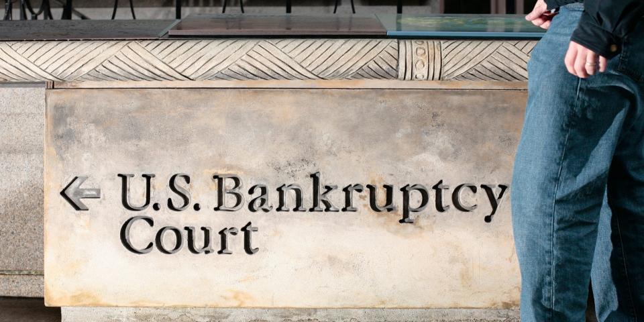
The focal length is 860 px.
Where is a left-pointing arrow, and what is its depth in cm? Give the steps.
Pixel: (78, 193)
Opposite edges: (60, 192), (100, 194)
Apparent size = sqrt((100 - 60)**2 + (194 - 192)**2) = 40 px
Real size ~ 10.2 cm
Distance = focal length * real size / apparent size = 860 * 10.2 / 40 = 219.3 cm
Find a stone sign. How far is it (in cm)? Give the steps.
Pixel: (282, 199)
Opposite edges: (47, 196), (507, 199)
Apparent size = sqrt((507 - 47)**2 + (199 - 196)**2) = 460 px
Real size ~ 118.9 cm
Distance = focal length * real size / apparent size = 860 * 118.9 / 460 = 222.3 cm
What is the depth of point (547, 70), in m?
1.749
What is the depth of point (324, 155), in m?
2.222
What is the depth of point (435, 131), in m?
2.222
